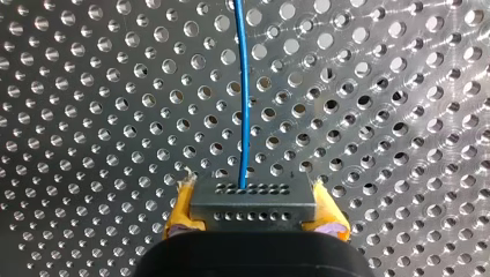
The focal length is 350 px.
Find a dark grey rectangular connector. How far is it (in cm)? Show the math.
Location: (269, 207)
Endpoints: (191, 205), (314, 202)
Size in the image = sqrt((314 - 191)^2 + (205 - 202)^2) = 123 px
Actual size: about 3.9 cm
Depth = focal length * actual size / size in the image = 350 * 3.9 / 123 = 11.1 cm
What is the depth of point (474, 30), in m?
0.194
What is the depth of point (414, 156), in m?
0.224
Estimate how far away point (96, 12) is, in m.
0.223
